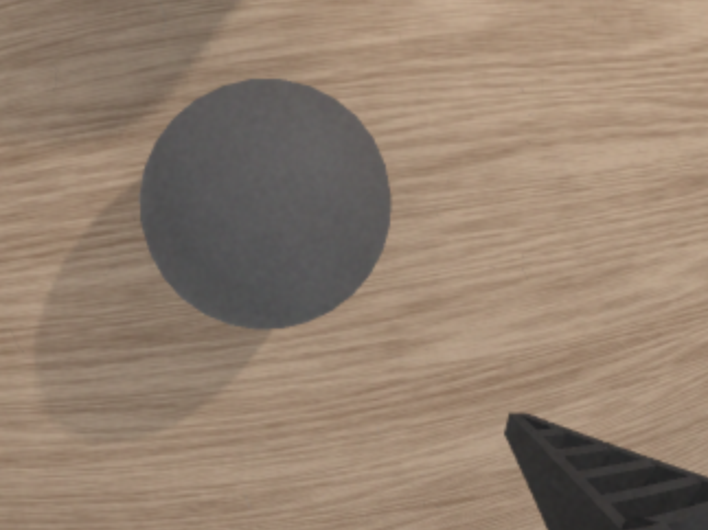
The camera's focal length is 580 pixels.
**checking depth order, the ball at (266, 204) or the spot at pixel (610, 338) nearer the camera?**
The ball at (266, 204)

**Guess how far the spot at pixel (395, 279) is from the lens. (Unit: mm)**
205 mm

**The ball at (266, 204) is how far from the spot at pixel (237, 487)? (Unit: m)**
0.146 m

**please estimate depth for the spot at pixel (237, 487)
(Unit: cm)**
22.1 cm

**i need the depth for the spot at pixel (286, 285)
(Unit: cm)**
12.9 cm

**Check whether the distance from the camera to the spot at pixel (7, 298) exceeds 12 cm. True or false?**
True

